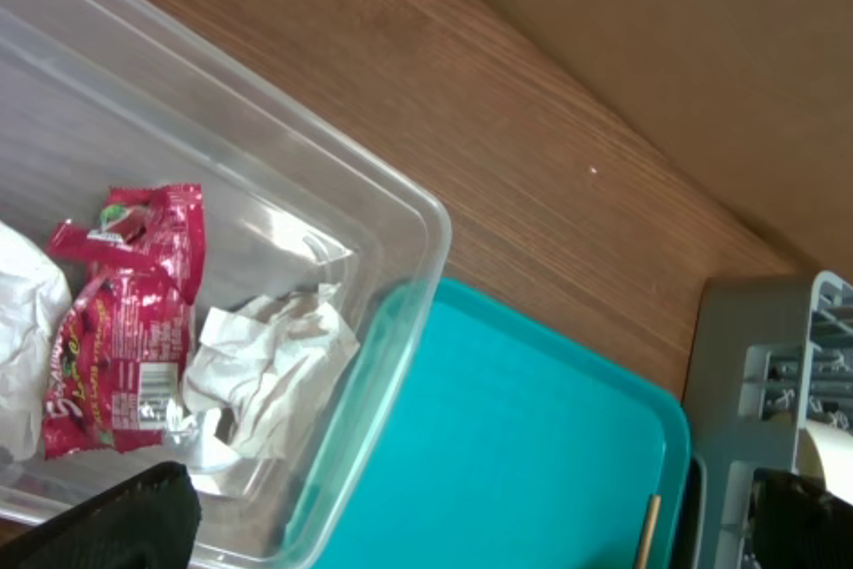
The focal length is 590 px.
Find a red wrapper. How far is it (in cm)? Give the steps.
Position in the image: (124, 341)
Edges: (121, 451), (127, 189)
Size in the image = √((127 − 121)² + (451 − 189)²) = 262 px
Physical size ≈ 12.6 cm
Distance = focal length × physical size / size in the image = 590 × 12.6 / 262 = 28.4 cm
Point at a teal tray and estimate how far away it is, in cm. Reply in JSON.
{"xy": [535, 441], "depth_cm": 43.0}
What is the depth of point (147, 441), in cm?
28.4
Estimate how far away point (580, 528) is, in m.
0.44
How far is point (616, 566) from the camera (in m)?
0.46
